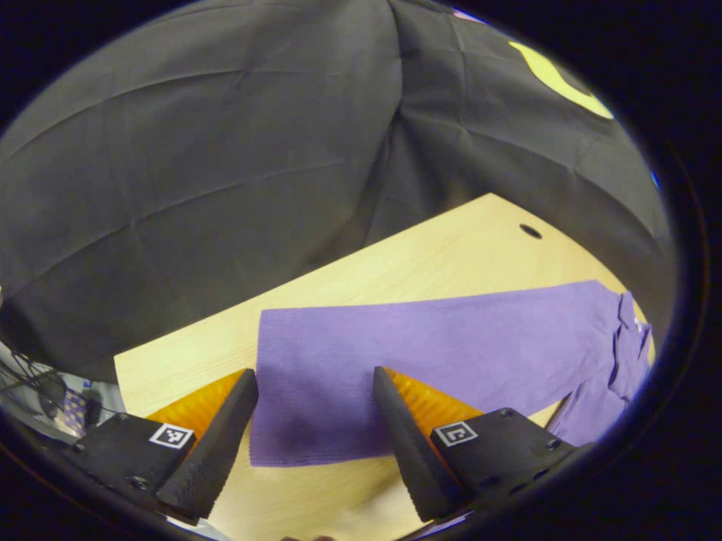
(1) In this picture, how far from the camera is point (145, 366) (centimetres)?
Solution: Approximately 10.9 cm.
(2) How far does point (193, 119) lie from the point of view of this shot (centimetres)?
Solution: It's roughly 36.6 cm from the lens.
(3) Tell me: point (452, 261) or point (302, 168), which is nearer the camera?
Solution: Going with point (452, 261).
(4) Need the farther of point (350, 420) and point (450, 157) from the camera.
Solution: Point (450, 157), it's more distant.
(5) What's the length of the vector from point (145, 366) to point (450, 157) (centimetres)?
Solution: Roughly 94.3 cm.
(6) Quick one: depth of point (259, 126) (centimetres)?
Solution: Roughly 49.8 cm from the viewpoint.
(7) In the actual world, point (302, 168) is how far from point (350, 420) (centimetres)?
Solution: approx 74.1 cm
